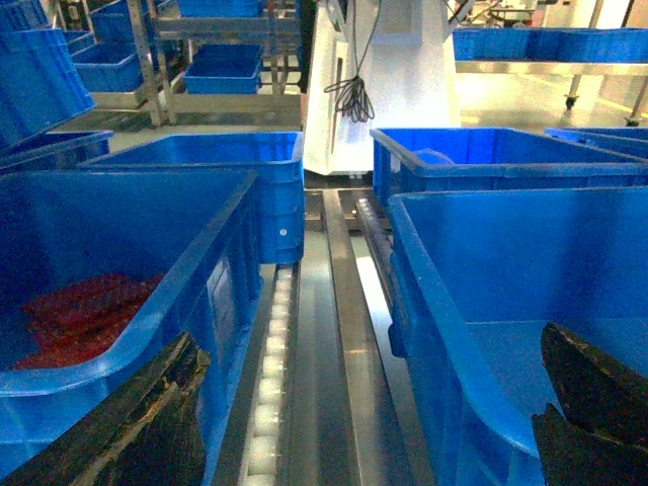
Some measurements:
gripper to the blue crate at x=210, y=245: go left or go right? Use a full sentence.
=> For alignment with the blue crate at x=210, y=245, the direction of travel is left.
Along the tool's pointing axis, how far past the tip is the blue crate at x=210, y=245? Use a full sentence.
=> Along the tool axis, the blue crate at x=210, y=245 sits beyond the tool tip by 19.3 cm.
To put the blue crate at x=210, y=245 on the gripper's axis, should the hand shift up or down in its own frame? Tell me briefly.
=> You'd move down.
